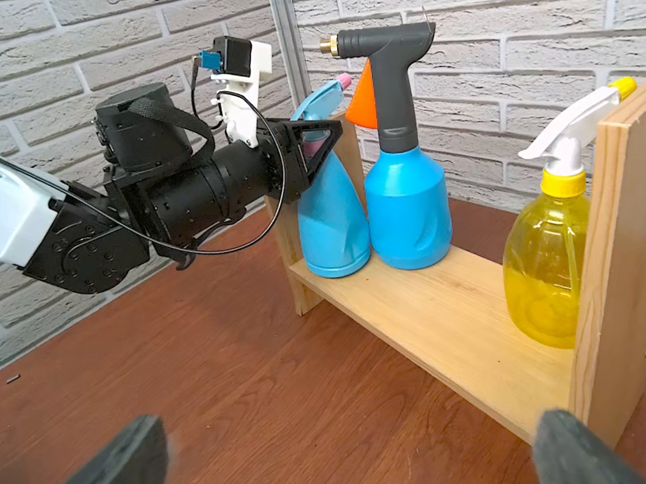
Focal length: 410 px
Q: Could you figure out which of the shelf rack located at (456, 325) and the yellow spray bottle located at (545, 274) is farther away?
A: The shelf rack
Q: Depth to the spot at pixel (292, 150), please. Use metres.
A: 0.388 m
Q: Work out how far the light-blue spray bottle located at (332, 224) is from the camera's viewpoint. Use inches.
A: 18.2 in
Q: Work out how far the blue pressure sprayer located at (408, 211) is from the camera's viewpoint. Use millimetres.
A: 431 mm
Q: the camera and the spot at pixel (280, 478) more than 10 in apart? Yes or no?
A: Yes
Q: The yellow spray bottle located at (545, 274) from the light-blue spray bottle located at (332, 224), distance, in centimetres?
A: 22.3 cm
